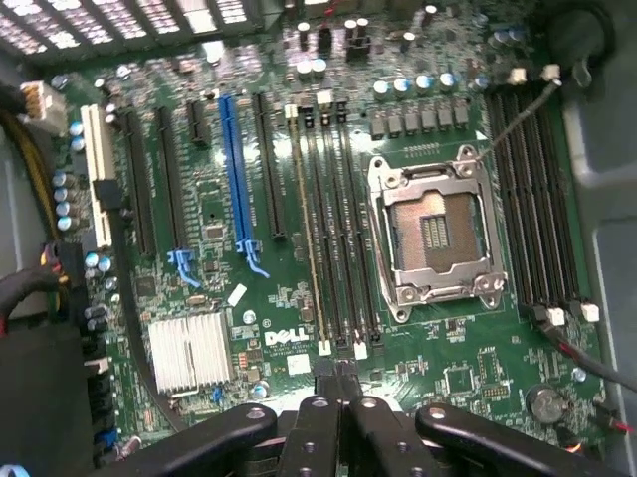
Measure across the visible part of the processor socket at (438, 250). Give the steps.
Actual size: about 8.3 cm
Edge pixels: (425, 165), (446, 300)
Apparent size = sqrt((446 - 425)^2 + (300 - 165)^2) = 137 px
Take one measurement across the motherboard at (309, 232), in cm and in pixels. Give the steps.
Actual size: about 30.8 cm
Edge pixels: (83, 246), (577, 216)
Apparent size = sqrt((577 - 83)^2 + (246 - 216)^2) = 495 px
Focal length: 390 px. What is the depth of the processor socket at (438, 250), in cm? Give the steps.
Depth = focal length * actual size / apparent size = 390 * 8.3 / 137 = 23.6 cm
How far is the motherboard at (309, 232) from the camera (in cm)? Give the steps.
Depth = focal length * actual size / apparent size = 390 * 30.8 / 495 = 24.3 cm
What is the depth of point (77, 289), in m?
0.230
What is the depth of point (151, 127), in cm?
24.7
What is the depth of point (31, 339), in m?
0.185
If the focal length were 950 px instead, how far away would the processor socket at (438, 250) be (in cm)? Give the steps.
Depth = focal length * actual size / apparent size = 950 * 8.3 / 137 = 57.6 cm
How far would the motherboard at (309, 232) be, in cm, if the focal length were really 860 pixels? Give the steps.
Depth = focal length * actual size / apparent size = 860 * 30.8 / 495 = 53.5 cm
